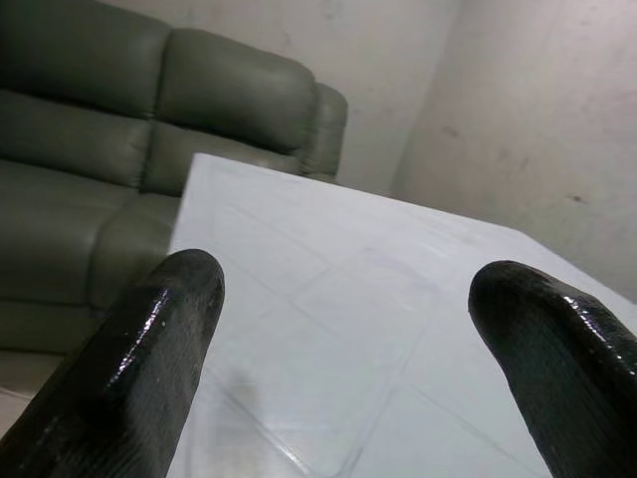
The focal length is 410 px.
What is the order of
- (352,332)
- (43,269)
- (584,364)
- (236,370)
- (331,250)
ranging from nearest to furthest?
(584,364) < (236,370) < (352,332) < (331,250) < (43,269)

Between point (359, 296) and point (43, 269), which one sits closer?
point (359, 296)

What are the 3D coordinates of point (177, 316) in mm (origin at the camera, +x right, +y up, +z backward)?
(-26, -14, -72)

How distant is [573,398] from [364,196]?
74.7cm

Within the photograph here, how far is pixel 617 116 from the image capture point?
947mm

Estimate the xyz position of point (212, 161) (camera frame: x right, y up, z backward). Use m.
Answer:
(-0.192, 0.131, -0.698)

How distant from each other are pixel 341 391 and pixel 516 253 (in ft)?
1.99

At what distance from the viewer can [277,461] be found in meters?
0.20

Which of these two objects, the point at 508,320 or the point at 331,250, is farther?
the point at 331,250

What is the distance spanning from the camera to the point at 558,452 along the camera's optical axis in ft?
0.23

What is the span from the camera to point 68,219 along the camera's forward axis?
90.4cm

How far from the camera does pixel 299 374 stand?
0.26 metres

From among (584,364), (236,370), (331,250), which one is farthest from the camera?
(331,250)

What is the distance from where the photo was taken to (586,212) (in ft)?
3.17

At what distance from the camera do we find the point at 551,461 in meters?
0.07

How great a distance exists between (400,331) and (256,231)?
0.673 ft

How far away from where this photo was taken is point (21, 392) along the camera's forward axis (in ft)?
3.09

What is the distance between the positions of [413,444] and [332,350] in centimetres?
8.7

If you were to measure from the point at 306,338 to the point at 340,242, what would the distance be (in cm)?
23.5

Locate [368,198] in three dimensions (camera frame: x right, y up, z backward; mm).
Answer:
(90, 77, -797)

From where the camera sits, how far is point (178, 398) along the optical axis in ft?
0.25

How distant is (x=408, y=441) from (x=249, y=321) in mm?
135
